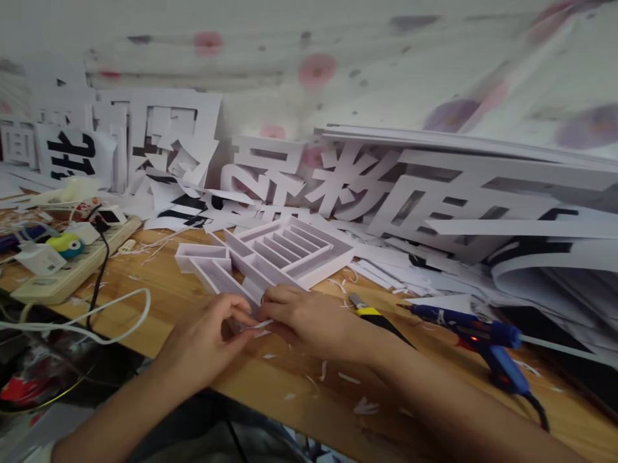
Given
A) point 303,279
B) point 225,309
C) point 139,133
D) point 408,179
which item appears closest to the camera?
point 225,309

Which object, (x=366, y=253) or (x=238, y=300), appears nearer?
(x=238, y=300)

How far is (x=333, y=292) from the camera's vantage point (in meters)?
0.38

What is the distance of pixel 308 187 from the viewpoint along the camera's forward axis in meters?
0.64

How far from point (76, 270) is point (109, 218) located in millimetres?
176

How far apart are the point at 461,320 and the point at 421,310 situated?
4.3 centimetres

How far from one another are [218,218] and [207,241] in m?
0.12

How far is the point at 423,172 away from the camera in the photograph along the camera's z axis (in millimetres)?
504

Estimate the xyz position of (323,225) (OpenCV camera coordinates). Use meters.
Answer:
(0.035, -0.024, 0.589)

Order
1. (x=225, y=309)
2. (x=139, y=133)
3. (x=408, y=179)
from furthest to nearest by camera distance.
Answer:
(x=139, y=133) > (x=408, y=179) > (x=225, y=309)

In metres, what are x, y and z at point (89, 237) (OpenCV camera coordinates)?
(-0.413, 0.015, 0.303)

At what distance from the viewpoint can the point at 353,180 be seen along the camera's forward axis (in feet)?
1.81

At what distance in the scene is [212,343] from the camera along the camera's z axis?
6.69 inches

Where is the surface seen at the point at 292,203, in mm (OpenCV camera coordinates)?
(-59, -126, 699)

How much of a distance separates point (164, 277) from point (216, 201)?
0.37 m

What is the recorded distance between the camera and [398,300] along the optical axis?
39.8 centimetres

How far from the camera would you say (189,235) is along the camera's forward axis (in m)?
0.44

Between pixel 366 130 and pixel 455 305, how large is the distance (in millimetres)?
448

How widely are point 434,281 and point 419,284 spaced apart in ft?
0.10

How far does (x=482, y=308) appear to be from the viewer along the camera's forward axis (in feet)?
1.36

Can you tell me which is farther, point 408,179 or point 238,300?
point 408,179

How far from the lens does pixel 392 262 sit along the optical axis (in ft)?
1.55

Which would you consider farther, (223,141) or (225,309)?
(223,141)
